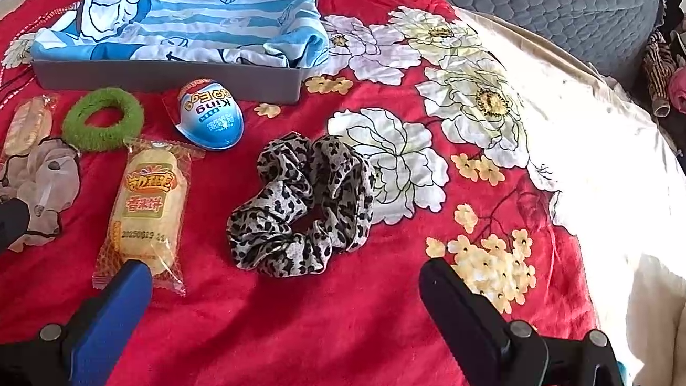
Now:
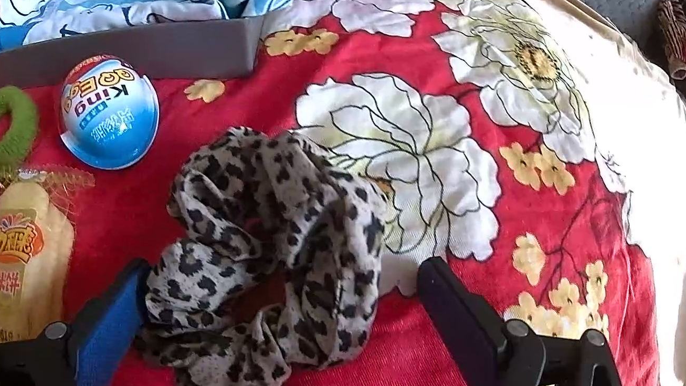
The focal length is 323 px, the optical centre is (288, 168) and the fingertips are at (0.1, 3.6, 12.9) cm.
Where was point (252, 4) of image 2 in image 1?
[304, 60]
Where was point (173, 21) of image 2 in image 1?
[254, 64]
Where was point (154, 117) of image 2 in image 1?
[241, 122]
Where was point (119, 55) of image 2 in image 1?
[217, 80]
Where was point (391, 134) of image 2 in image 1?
[381, 143]
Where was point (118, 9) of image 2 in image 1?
[214, 50]
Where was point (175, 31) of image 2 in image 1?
[255, 71]
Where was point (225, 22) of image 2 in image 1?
[287, 70]
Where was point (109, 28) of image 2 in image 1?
[208, 61]
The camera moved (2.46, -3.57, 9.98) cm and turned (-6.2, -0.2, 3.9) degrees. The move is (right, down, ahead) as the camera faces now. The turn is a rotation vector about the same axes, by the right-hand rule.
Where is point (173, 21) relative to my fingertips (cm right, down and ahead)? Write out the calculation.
Same point in image 1: (254, 64)
Lens distortion: too large to triangulate
Depth ~ 14.4 cm
Right of the camera ~ -5.8 cm
Down from the camera ~ -7.4 cm
Offset = (right, down, depth) - fingertips = (-5.8, -7.4, 14.4) - (0.1, 3.6, 12.9) = (-5.9, -11.0, 1.5) cm
Between the fingers? no
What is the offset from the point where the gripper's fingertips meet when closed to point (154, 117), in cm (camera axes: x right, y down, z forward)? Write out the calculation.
Same point in image 1: (241, 122)
Lens distortion: too large to triangulate
Depth ~ 14.0 cm
Right of the camera ~ -6.3 cm
Down from the camera ~ -2.4 cm
Offset = (right, down, depth) - fingertips = (-6.3, -2.4, 14.0) - (0.1, 3.6, 12.9) = (-6.4, -6.0, 1.1) cm
Between the fingers? no
